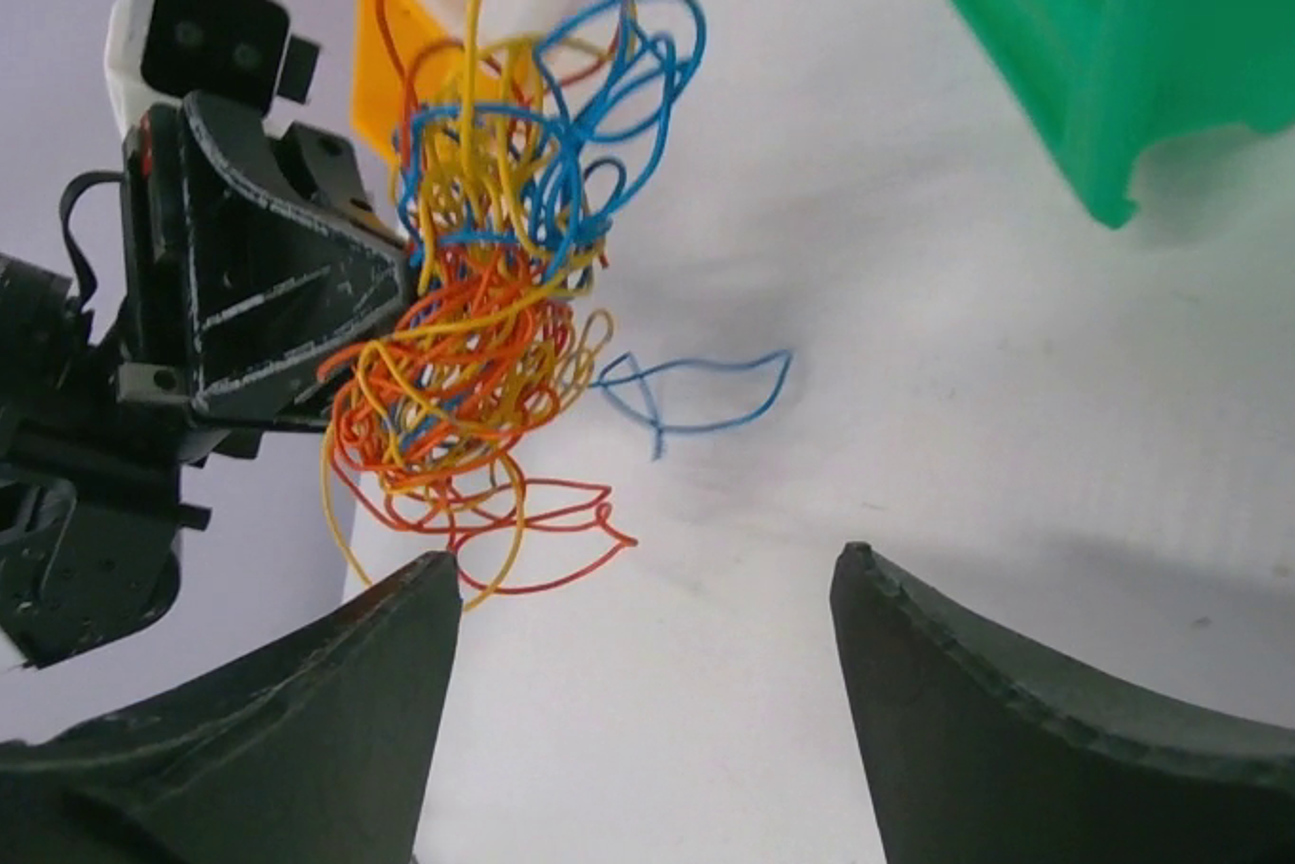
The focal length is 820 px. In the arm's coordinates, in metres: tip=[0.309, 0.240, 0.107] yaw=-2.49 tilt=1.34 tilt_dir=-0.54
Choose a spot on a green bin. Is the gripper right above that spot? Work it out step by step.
Green bin: pixel (1178, 76)
Where the gripper would land: (976, 587)
Error right in the picture ≈ 0.078 m
Error up in the picture ≈ 0.073 m
Picture right, in the arm's axes = (cos(yaw), sin(yaw)) = (cos(-2.49), sin(-2.49)) = (-0.795, -0.606)
Picture up, in the arm's axes = (-sin(yaw), cos(yaw)) = (0.606, -0.795)
Move = error right * picture right + error up * picture up = 0.078 * (-0.795, -0.606) + 0.073 * (0.606, -0.795) = (-0.018, -0.105) m
Goal = tip + move = (0.309, 0.240) + (-0.018, -0.105) = (0.291, 0.135) m
Distance to move = sqrt((-0.018)^2 + (-0.105)^2) = 0.107 m
Lined up (within 0.02 m)? 0.107 >= 0.02, so no
